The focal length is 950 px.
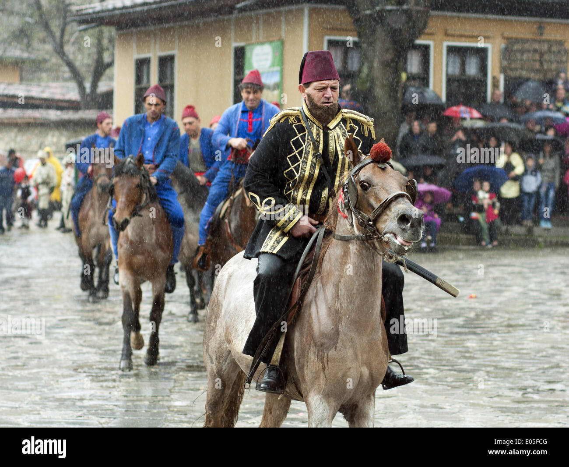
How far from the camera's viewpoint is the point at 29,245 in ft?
76.1

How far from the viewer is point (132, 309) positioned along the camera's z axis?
31.2ft

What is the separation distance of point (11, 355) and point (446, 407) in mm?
4714

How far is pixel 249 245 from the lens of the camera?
558cm

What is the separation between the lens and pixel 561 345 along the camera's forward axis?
409 inches

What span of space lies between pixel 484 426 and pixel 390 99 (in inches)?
547

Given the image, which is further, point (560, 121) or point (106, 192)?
point (560, 121)

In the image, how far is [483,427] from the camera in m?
6.84

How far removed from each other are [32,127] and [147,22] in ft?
58.5

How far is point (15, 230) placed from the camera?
1144 inches

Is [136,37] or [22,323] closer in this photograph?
[22,323]

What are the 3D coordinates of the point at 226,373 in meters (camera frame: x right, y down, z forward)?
(-0.35, 0.86, 5.78)

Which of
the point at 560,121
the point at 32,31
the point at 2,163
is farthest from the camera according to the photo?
the point at 32,31

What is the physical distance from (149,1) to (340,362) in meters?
23.8

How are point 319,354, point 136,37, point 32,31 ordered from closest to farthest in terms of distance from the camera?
point 319,354
point 136,37
point 32,31

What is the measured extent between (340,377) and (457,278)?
36.7 ft

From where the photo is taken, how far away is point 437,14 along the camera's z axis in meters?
25.7

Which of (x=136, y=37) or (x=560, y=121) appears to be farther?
(x=136, y=37)

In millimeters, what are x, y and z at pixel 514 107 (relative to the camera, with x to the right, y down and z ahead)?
(5982, -3279, 24656)

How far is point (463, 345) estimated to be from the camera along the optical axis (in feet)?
34.1

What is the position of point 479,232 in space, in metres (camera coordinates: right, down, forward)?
(4.48, -0.02, 21.70)

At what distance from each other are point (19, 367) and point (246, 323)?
4602 millimetres

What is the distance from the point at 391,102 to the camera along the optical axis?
66.5 feet
